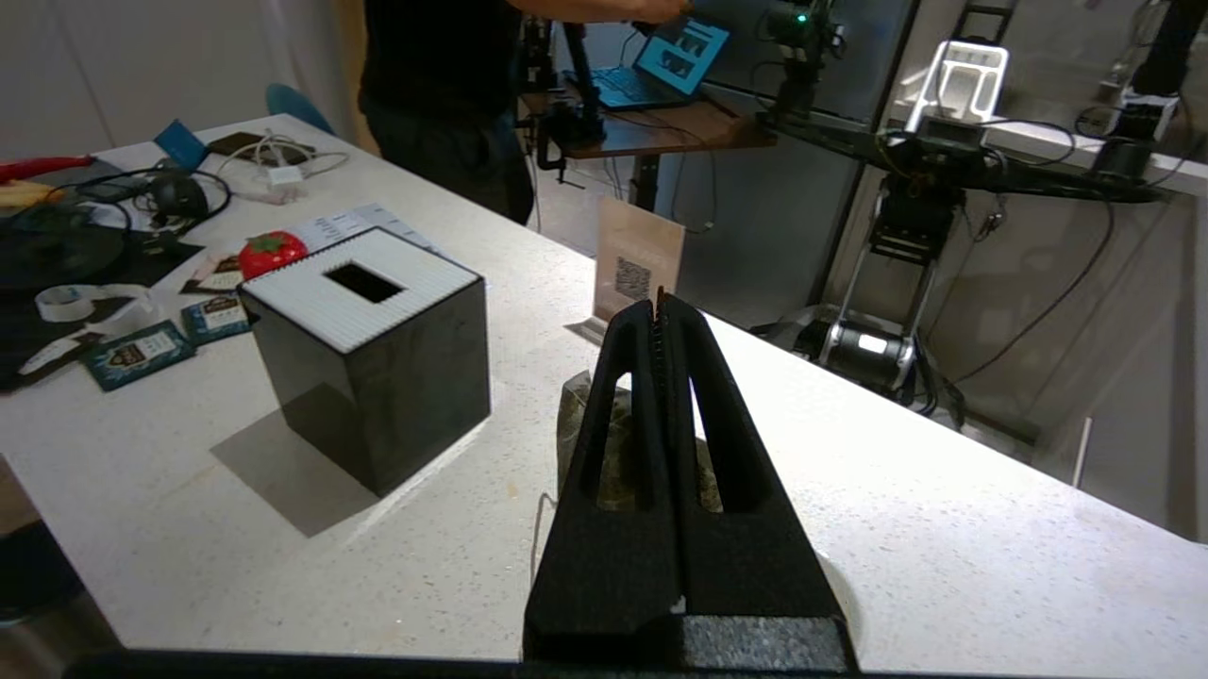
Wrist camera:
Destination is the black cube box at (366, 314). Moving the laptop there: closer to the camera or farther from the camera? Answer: Closer.
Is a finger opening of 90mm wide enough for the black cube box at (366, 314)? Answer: No.
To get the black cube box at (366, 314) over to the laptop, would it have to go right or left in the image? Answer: Right.
